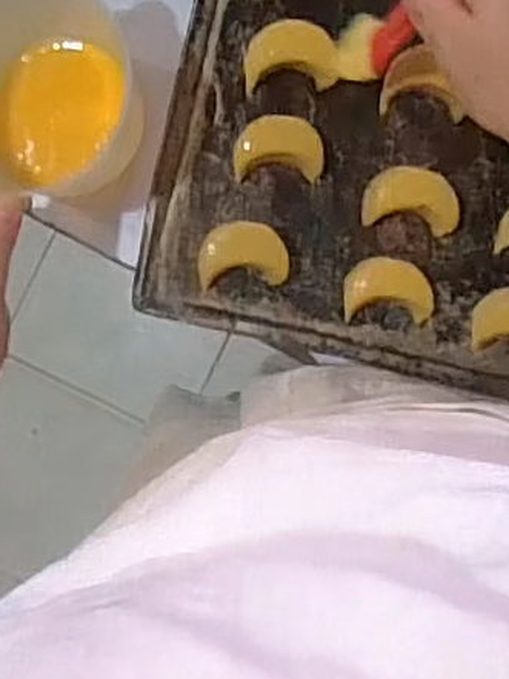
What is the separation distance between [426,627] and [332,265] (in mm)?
432

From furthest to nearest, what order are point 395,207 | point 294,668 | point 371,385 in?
1. point 395,207
2. point 371,385
3. point 294,668

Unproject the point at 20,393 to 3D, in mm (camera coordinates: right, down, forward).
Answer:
(-356, 82, 1394)

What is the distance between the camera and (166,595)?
0.226 m

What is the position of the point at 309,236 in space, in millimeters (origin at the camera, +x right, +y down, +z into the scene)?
(39, -72, 621)

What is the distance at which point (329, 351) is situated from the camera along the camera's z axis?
0.628 meters

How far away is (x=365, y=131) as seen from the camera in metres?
0.621

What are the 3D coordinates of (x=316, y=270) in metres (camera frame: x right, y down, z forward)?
(0.043, -0.048, 0.625)

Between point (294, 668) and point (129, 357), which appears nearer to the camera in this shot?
point (294, 668)

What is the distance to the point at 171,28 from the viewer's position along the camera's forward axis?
1.998ft

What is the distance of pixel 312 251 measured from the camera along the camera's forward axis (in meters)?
0.623

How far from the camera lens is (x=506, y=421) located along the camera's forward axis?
371 mm

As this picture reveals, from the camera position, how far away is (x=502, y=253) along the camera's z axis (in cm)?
62.5

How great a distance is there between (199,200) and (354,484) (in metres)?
0.366

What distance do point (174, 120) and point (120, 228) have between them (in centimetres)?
8.3

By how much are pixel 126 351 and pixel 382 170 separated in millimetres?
767

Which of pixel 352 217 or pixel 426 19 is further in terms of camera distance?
pixel 352 217

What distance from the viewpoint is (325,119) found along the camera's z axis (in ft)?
2.043

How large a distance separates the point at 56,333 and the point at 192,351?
0.200 metres

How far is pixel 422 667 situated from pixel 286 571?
0.046 m

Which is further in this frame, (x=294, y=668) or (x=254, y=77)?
(x=254, y=77)

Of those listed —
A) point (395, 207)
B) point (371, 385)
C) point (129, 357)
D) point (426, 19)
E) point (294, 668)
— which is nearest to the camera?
point (294, 668)

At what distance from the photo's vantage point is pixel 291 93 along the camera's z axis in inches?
24.51
